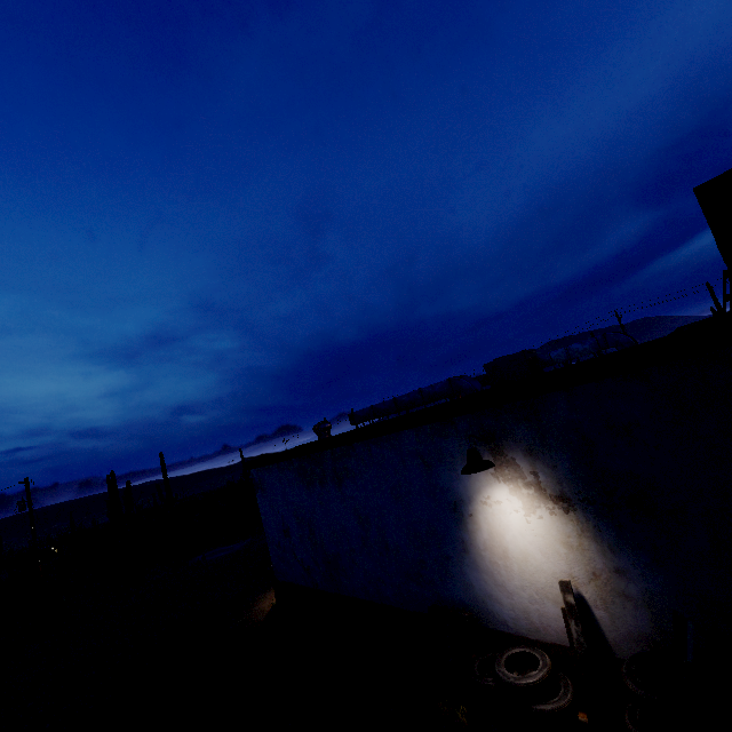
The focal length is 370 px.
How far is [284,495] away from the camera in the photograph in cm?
962

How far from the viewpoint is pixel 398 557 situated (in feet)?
22.3

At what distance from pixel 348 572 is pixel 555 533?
16.1 ft

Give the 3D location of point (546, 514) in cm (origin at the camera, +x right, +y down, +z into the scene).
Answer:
(234, 192, 475)

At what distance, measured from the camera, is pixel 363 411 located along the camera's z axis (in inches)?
458

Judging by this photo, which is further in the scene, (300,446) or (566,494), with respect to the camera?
(300,446)

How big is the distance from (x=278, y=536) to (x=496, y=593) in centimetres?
655

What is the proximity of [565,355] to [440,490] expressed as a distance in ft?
23.2

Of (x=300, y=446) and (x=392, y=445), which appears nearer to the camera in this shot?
(x=392, y=445)

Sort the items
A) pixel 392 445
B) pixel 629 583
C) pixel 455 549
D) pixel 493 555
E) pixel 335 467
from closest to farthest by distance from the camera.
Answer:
pixel 629 583, pixel 493 555, pixel 455 549, pixel 392 445, pixel 335 467

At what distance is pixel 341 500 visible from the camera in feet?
25.8

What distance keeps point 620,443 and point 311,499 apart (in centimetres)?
661

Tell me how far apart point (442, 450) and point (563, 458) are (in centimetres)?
180

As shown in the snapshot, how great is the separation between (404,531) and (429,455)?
165 centimetres

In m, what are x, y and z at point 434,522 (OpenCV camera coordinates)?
(1.13, 2.60, 6.09)

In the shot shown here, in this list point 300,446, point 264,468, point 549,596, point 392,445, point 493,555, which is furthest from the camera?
point 264,468

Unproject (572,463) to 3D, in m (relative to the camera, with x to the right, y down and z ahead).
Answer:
(2.51, 1.19, 4.46)

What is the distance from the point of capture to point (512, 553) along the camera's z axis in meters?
5.13

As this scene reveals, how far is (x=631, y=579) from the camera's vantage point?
413 centimetres

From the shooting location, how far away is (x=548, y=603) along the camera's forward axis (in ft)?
15.9

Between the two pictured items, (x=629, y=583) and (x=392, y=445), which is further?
(x=392, y=445)

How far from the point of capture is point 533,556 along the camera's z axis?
194 inches

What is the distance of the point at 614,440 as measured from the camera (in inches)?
162
